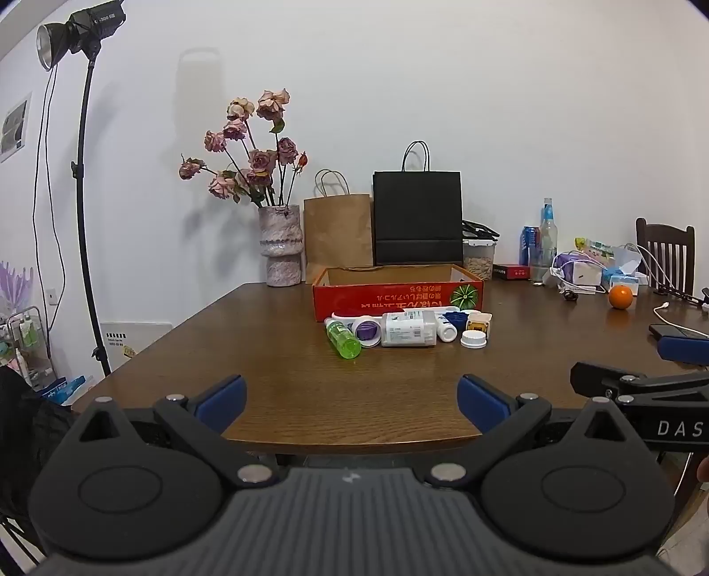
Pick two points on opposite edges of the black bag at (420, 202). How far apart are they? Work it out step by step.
Physical size ~ 25.8 cm
Edges: (372, 204), (462, 202)
Size in pixels = sqrt((462 - 372)**2 + (204 - 202)**2) = 90 px
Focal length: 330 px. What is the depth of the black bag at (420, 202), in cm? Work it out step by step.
Depth = focal length * physical size / size in pixels = 330 * 25.8 / 90 = 94.6 cm
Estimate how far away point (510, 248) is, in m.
1.02
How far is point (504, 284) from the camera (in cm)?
89.0
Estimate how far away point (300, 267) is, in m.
1.01
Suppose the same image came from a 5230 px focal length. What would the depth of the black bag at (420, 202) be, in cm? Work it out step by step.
Depth = focal length * physical size / size in pixels = 5230 * 25.8 / 90 = 1499.3 cm
